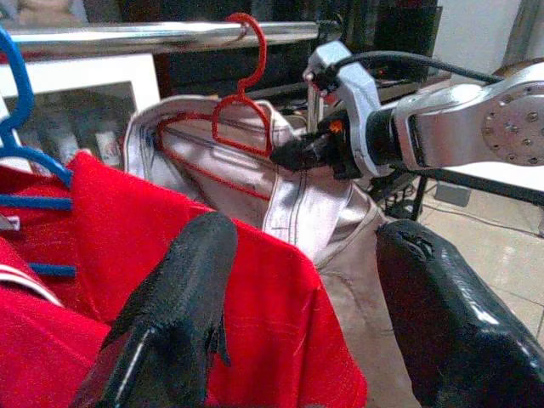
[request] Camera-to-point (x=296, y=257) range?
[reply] 18.8 cm.
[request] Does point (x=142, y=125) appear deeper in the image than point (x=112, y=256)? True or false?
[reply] True.
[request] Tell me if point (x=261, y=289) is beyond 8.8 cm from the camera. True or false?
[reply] True.
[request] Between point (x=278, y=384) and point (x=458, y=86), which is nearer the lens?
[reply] Point (x=278, y=384).
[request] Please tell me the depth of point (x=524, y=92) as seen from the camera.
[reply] 20.9 cm.
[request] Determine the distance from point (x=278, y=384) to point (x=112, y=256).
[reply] 11.8 cm.
